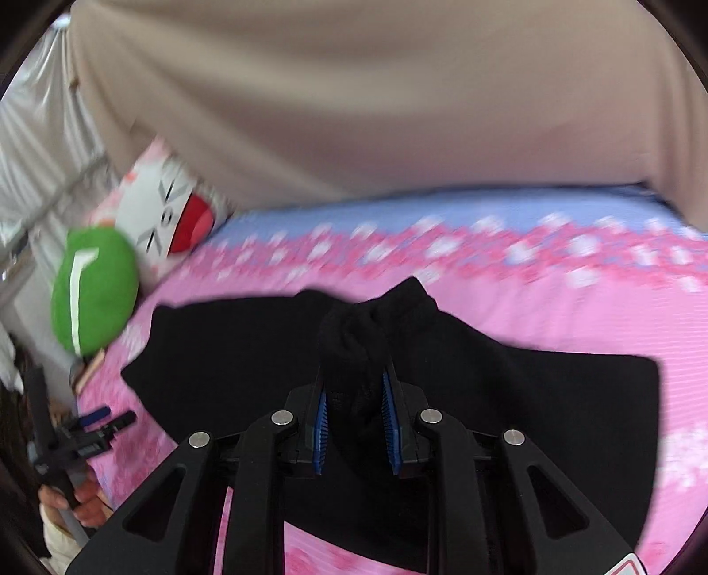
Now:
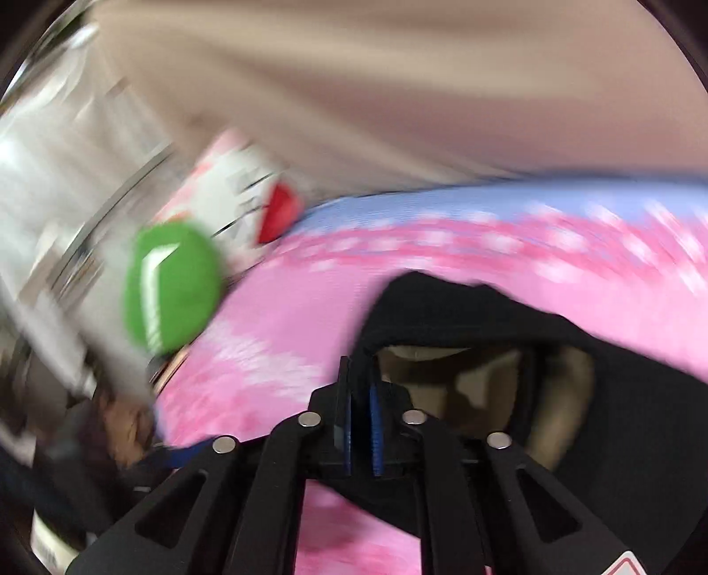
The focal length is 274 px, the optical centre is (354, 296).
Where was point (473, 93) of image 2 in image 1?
[357, 116]
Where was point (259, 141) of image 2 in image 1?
[180, 154]
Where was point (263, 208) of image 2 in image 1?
[177, 220]
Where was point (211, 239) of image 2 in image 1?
[130, 247]
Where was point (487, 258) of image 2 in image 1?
[360, 264]
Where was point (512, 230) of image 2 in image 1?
[388, 239]
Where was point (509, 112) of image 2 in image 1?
[390, 131]
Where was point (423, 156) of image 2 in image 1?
[316, 174]
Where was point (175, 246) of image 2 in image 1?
[98, 251]
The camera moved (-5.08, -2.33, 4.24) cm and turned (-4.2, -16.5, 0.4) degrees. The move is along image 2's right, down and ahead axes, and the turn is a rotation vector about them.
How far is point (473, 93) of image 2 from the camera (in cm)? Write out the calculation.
Same point in image 1: (357, 116)
Lens distortion: too large to triangulate
Depth ≈ 22.3 cm
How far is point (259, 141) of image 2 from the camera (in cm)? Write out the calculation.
Same point in image 1: (180, 154)
Lens distortion: too large to triangulate
Depth ≈ 54.3 cm
